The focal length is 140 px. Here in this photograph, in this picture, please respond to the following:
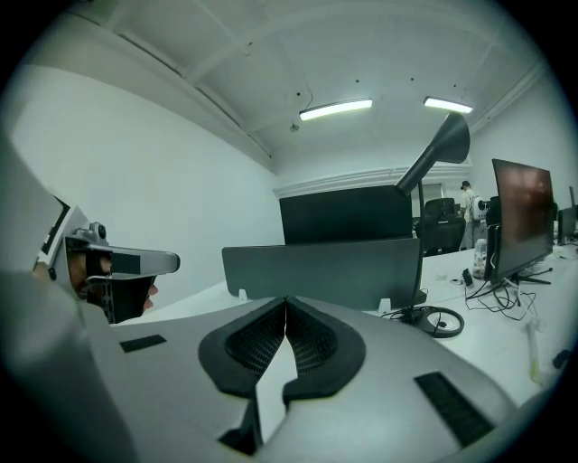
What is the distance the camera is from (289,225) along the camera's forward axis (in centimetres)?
65.6

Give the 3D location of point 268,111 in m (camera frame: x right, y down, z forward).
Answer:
(-0.402, -2.428, 2.289)

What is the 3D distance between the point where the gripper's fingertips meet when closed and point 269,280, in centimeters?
45.8

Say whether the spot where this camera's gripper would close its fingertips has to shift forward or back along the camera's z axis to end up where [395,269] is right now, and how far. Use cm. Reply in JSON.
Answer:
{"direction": "forward", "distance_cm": 25.5}

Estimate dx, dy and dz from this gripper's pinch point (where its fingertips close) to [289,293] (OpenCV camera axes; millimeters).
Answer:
(12, 199, 396)

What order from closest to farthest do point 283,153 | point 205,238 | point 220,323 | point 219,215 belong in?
point 220,323 < point 205,238 < point 219,215 < point 283,153

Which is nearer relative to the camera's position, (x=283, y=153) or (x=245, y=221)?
(x=245, y=221)

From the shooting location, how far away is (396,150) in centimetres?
240.2

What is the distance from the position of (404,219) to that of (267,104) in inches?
119.23

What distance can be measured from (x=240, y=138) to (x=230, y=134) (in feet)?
1.079

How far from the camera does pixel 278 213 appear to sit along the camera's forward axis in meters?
3.369

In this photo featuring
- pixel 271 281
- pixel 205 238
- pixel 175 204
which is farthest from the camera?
pixel 205 238

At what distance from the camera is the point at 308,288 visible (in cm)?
47.4

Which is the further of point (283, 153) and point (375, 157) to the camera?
point (283, 153)

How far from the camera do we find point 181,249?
1.167 metres

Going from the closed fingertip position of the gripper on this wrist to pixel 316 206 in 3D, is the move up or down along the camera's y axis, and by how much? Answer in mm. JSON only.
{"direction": "up", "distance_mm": 154}

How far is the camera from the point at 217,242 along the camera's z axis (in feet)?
5.290

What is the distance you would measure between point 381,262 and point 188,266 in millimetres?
1591

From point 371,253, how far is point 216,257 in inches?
65.94

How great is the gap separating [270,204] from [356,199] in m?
2.655

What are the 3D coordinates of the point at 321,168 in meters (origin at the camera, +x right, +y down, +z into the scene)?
(0.820, -1.505, 3.178)

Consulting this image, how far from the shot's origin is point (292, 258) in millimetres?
489

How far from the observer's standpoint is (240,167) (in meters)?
2.244

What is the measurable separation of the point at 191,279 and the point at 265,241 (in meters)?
1.564

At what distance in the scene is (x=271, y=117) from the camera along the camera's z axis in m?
2.322

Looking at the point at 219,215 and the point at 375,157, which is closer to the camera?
the point at 219,215

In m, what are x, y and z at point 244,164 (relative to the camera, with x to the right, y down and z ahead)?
(-0.821, -1.215, 2.344)
